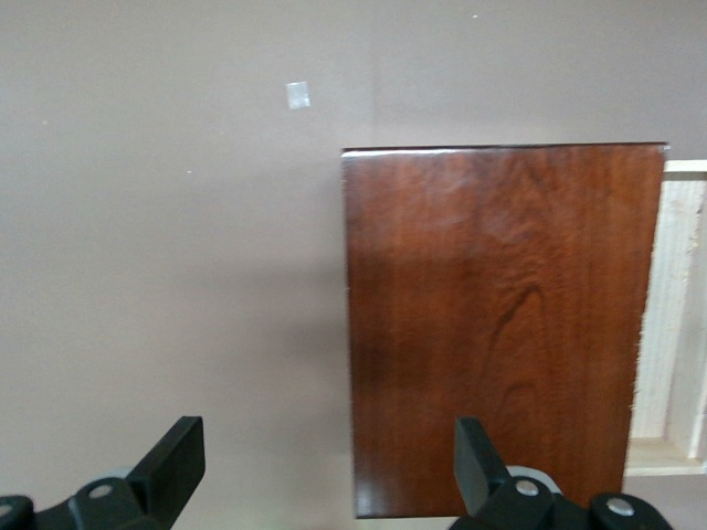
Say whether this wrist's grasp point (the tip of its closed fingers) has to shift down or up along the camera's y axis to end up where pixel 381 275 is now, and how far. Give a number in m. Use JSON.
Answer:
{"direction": "up", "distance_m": 0.058}

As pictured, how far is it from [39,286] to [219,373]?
10.46 inches

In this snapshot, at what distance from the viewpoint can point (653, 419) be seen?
0.60m

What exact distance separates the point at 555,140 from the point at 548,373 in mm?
308

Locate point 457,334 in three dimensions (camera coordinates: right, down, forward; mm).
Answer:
(86, 55, 364)

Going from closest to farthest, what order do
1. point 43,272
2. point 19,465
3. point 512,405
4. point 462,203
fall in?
1. point 462,203
2. point 512,405
3. point 43,272
4. point 19,465

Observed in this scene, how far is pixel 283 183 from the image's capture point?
541 millimetres

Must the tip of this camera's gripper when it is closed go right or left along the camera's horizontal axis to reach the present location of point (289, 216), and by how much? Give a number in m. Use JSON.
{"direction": "left", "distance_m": 0.075}

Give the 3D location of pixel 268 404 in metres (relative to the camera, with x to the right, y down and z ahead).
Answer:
(-0.125, 0.193, 0.609)

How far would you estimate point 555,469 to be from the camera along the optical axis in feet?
1.30

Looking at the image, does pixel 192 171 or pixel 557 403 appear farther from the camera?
pixel 192 171

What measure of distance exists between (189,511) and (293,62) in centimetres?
65.9

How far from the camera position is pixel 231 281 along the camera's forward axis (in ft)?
1.86

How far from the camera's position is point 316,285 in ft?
1.87

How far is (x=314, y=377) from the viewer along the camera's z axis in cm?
60.0

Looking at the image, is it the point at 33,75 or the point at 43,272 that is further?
the point at 43,272

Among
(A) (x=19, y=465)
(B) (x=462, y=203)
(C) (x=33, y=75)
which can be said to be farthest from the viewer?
(A) (x=19, y=465)

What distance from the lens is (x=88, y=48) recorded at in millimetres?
503

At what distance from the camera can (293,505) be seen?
0.65 metres

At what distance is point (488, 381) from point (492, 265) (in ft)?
0.34

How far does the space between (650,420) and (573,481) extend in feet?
0.97

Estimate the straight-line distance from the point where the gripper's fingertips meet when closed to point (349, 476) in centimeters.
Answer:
53.3

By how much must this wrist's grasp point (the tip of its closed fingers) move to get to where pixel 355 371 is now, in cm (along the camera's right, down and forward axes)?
(0.9, 2.6, 20.6)

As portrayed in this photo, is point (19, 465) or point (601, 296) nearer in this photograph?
point (601, 296)

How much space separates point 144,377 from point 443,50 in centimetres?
58.4

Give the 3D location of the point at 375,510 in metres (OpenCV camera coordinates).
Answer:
(0.017, 0.228, 0.403)

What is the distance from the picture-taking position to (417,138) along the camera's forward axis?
1.740ft
